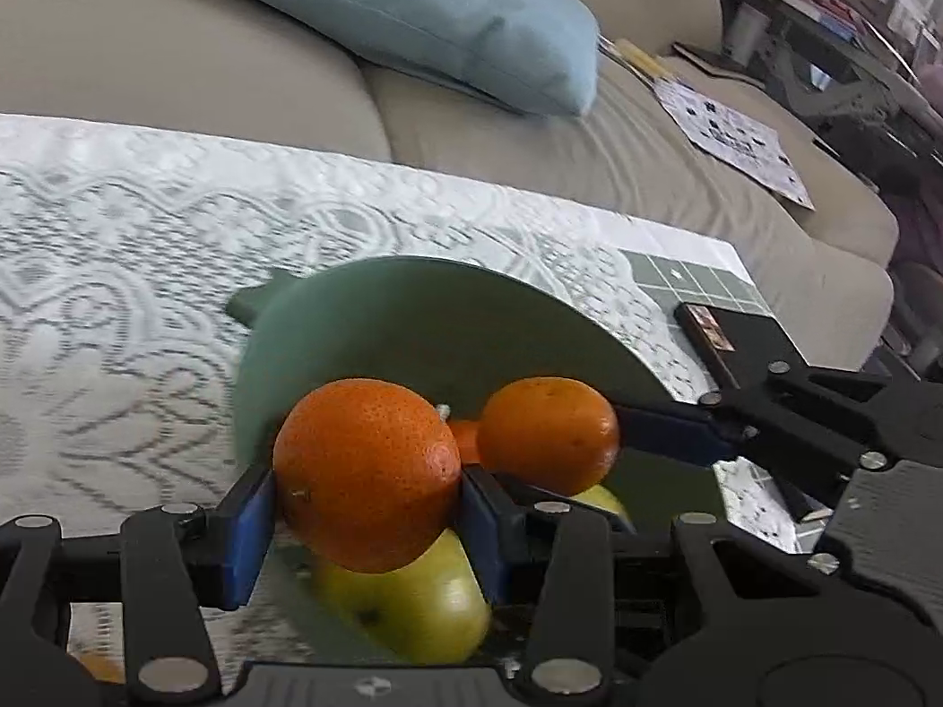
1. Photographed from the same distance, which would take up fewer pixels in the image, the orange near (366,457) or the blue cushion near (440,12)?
the orange
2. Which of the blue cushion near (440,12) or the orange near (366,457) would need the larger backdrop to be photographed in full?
the blue cushion
